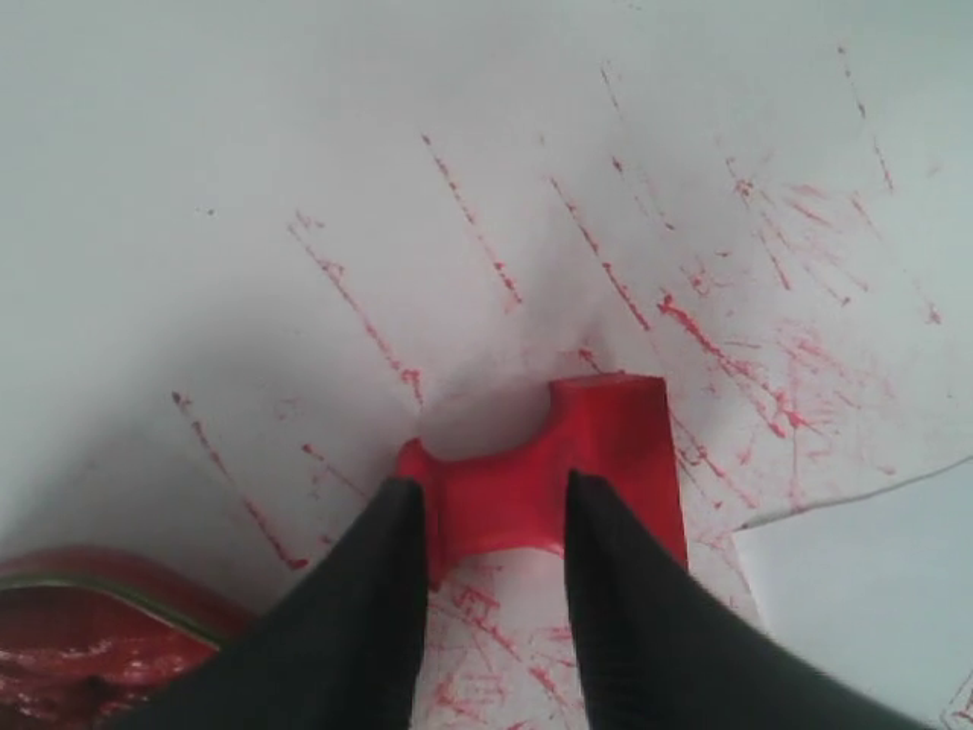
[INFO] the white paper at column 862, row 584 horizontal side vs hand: right
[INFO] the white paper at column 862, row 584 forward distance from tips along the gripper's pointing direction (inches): 2.1
